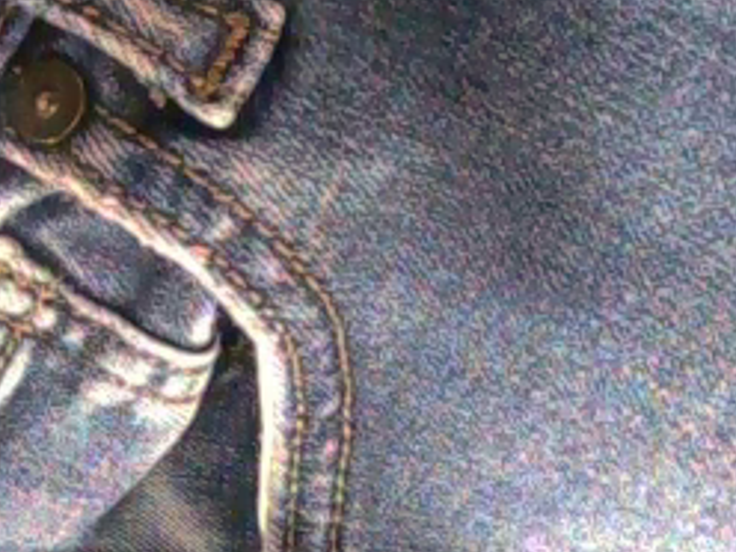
Along the viewing direction, how far away is the surface at (544,488)? Report lengths in millimeters.
=> approximately 138 mm
Along the viewing direction, how far away is the surface at (728,105)? Report lengths in millimeters.
=> approximately 125 mm
Along the viewing direction, how far away is the surface at (479,381)? Report lengths in millimeters.
=> approximately 131 mm
Along the viewing direction, how far away is the surface at (155,57)? Report lengths in millimeters.
=> approximately 115 mm
Along the viewing direction, how far away is the surface at (366,126)? Report lengths in millimeters.
=> approximately 122 mm
Along the viewing direction, how far away is the surface at (69,179)? Report lengths in millimeters.
=> approximately 117 mm
